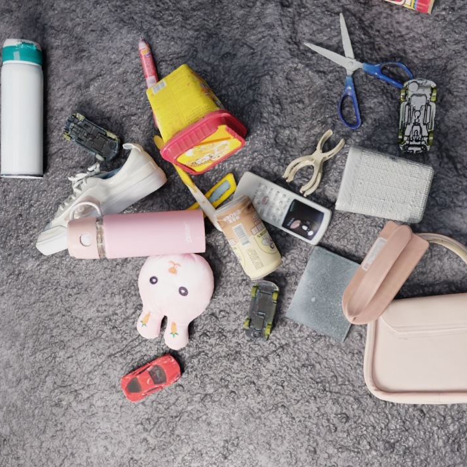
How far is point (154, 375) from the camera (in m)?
0.940
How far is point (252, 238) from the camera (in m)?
0.847
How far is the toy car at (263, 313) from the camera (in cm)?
89.8
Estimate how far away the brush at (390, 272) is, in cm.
78.9
